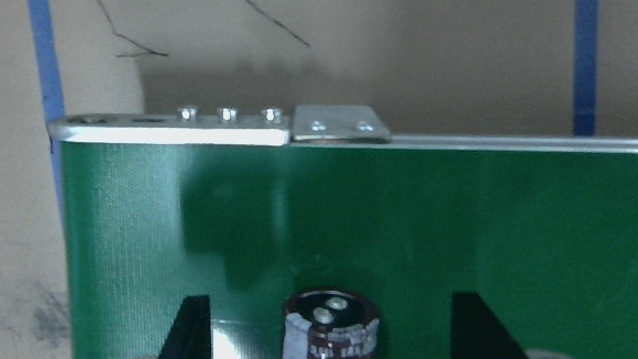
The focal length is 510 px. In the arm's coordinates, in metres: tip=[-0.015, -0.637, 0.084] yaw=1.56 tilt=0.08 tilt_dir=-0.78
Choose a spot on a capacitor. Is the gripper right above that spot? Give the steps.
Capacitor: at (331, 323)
Going straight down, the gripper lands at: (328, 306)
Offset right in the picture ≈ 0.001 m
Offset up in the picture ≈ -0.004 m
Picture right, in the arm's axes = (cos(yaw), sin(yaw)) = (cos(1.56), sin(1.56)) = (0.011, 1.000)
Picture up, in the arm's axes = (-sin(yaw), cos(yaw)) = (-1.000, 0.011)
Move = offset right · picture right + offset up · picture up = 0.001 · (0.011, 1.000) + (-0.004) · (-1.000, 0.011) = (0.004, 0.001) m
Goal = tip + move = (-0.015, -0.637) + (0.004, 0.001) = (-0.011, -0.636) m
Distance to move = √(0.004² + 0.001²) = 0.004 m
Lined up (within 0.02 m)? 0.004 < 0.02, so yes
